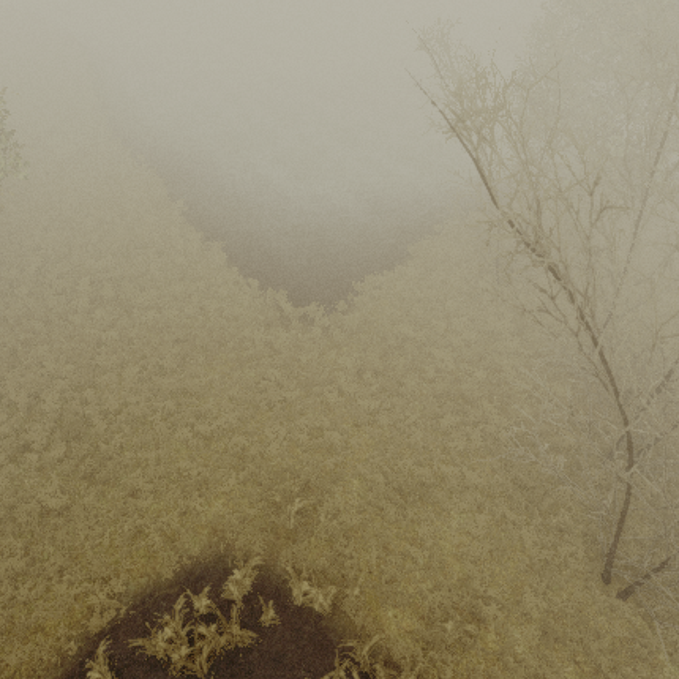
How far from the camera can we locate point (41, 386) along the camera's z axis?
15507 mm

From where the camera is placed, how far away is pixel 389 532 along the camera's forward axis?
45.6ft

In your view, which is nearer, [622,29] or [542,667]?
[542,667]

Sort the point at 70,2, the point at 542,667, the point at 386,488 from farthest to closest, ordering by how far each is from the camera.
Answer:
the point at 70,2
the point at 386,488
the point at 542,667

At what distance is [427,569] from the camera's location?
13286 mm

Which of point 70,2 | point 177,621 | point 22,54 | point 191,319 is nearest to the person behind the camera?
point 177,621

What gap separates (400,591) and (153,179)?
830 inches

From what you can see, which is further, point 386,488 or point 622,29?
point 622,29

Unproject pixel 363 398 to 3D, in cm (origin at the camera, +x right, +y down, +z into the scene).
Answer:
(70, 177, 1649)

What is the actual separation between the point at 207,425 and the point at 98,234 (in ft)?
37.9

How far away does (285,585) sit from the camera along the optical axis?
12.9m

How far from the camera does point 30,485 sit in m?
13.8

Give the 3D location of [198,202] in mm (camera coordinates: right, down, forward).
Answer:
(-7124, -6910, 24171)

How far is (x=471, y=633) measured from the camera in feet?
41.7

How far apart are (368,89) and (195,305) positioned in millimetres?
26585

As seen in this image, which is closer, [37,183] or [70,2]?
[37,183]

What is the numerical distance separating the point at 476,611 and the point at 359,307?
10.5 meters

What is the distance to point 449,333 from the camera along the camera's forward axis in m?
19.3
